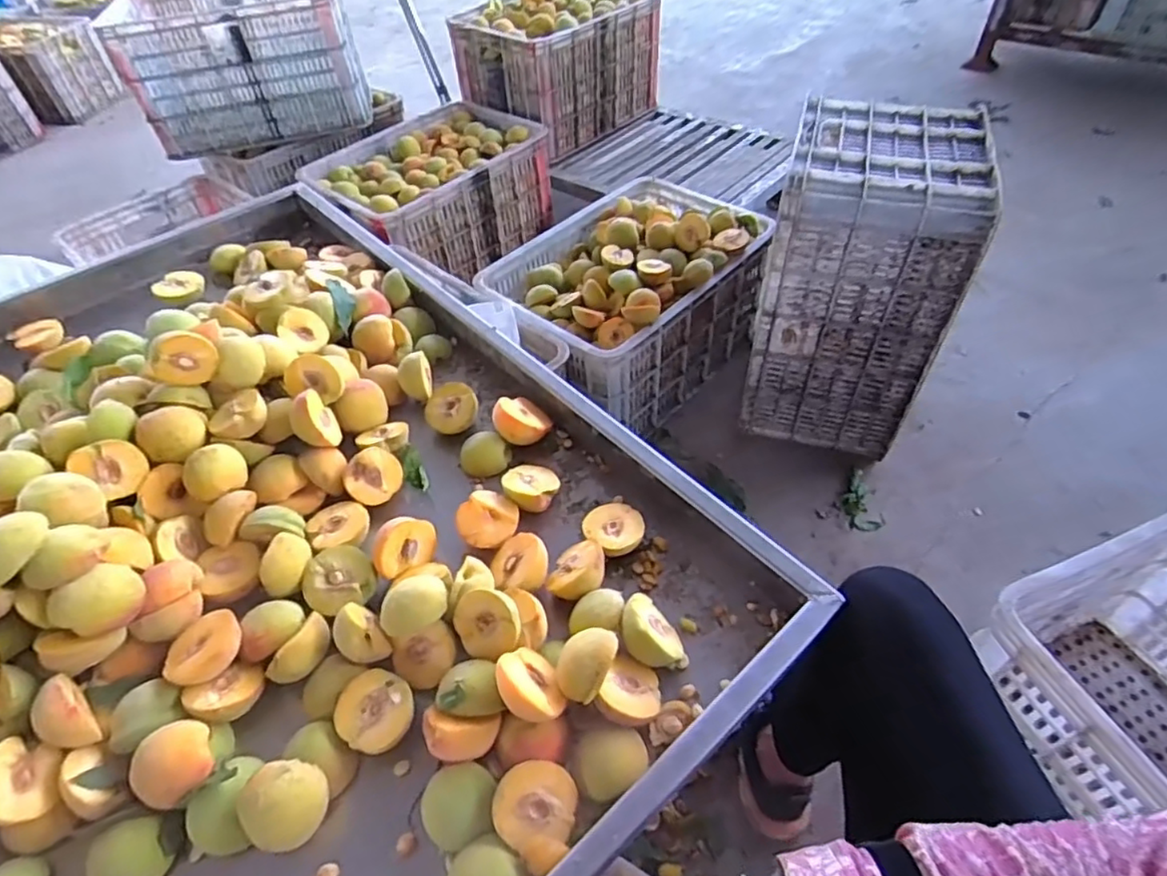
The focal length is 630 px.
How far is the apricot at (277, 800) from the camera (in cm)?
48.1
